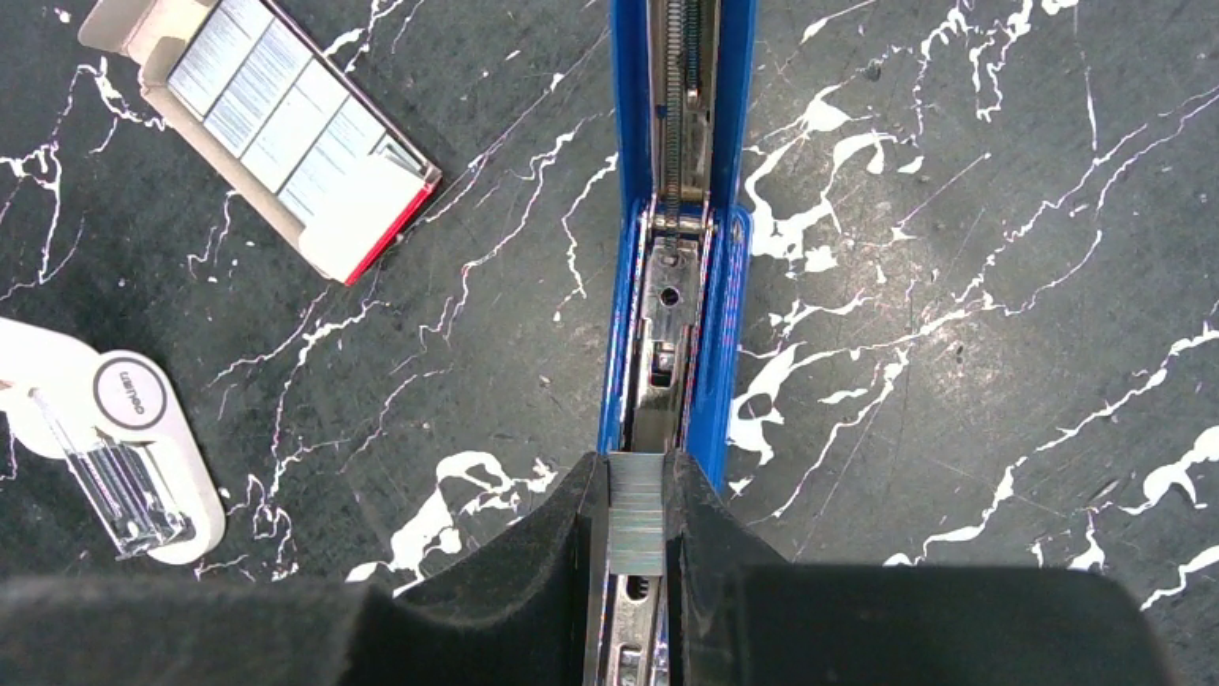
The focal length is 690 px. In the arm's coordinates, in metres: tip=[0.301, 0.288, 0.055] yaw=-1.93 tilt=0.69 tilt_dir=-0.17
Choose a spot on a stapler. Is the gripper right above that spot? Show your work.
Stapler: at (90, 407)
Spot straight below the gripper: (641, 458)
Error right in the image ≈ -0.149 m
Error up in the image ≈ 0.006 m
Image right, in the arm's axes = (cos(yaw), sin(yaw)) = (cos(-1.93), sin(-1.93)) = (-0.352, -0.936)
Image up, in the arm's axes = (-sin(yaw), cos(yaw)) = (0.936, -0.352)
Move = error right × image right + error up × image up = -0.149 × (-0.352, -0.936) + 0.006 × (0.936, -0.352) = (0.058, 0.137) m
Goal = tip + move = (0.301, 0.288) + (0.058, 0.137) = (0.359, 0.425) m
Distance to move = √(0.058² + 0.137²) = 0.149 m
Lined up (within 0.02 m)? 0.149 ≥ 0.02, so no
